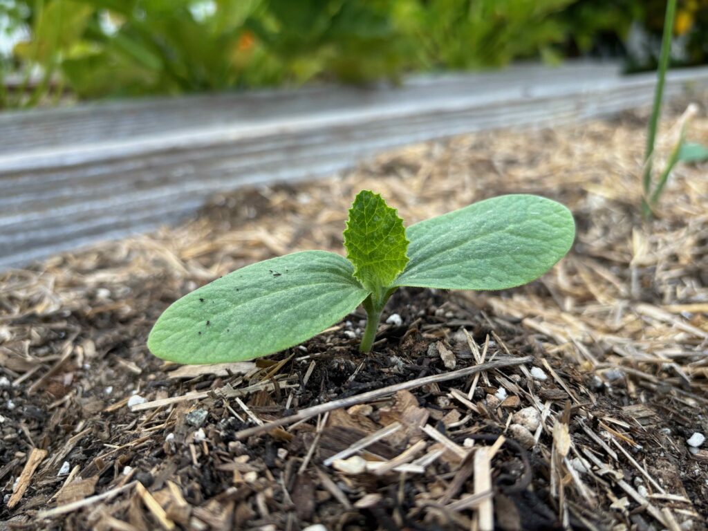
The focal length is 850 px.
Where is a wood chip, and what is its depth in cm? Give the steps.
Pixel: (27, 475)
Edge pixels: (9, 507), (40, 448)
Size in the image = √((40 − 9)² + (507 − 448)²) = 67 px
Actual size ≈ 1.4 cm
Depth = focal length × actual size ÷ size in the image = 850 × 1.4 ÷ 67 = 17.8 cm
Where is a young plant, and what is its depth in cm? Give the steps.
Pixel: (363, 275)
Edge pixels: (147, 343), (568, 215)
Size in the image = √((568 − 147)² + (343 − 215)²) = 440 px
Actual size ≈ 8.8 cm
Depth = focal length × actual size ÷ size in the image = 850 × 8.8 ÷ 440 = 17.0 cm
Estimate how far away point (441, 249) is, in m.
0.180
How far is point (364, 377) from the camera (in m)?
0.172
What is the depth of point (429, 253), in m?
0.180
